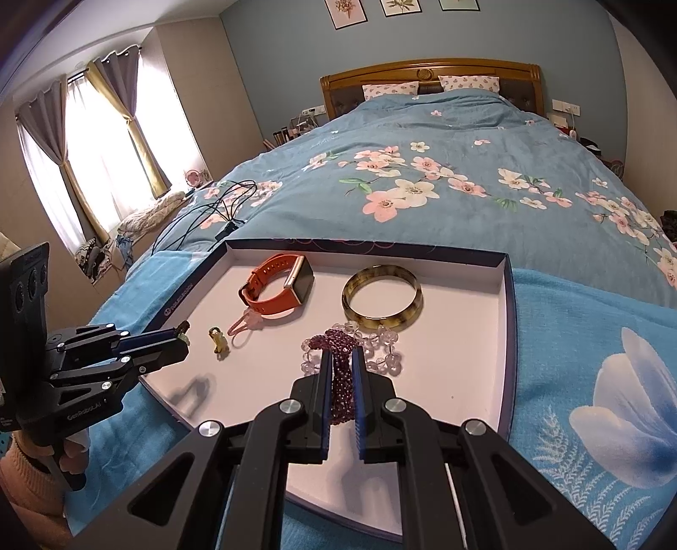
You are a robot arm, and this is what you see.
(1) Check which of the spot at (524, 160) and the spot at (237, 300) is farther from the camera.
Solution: the spot at (524, 160)
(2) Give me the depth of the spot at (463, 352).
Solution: 0.153 meters
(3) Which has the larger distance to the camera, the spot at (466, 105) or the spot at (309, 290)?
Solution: the spot at (466, 105)
